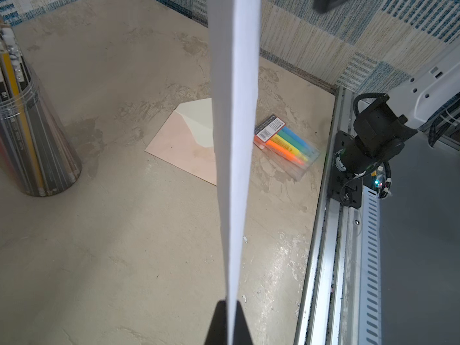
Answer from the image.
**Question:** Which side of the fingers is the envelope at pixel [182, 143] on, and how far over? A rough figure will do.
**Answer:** Just about 0.08 metres to the left.

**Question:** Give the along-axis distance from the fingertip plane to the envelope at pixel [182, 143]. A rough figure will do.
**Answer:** 0.34 metres along the approach axis.

